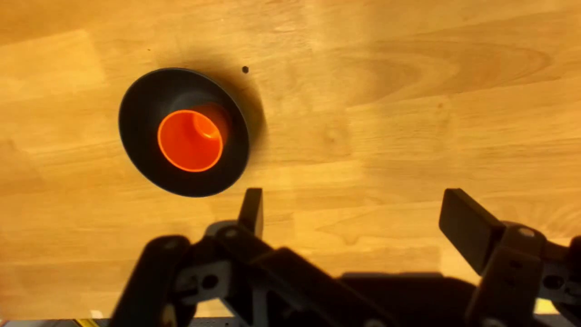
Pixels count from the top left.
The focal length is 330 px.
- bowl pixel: (141, 122)
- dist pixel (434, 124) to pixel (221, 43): 11.5 in
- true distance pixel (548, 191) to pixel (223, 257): 19.8 in
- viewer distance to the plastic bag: no plastic bag in this image
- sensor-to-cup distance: 17.7 in
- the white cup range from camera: no white cup visible
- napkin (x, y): no napkin visible
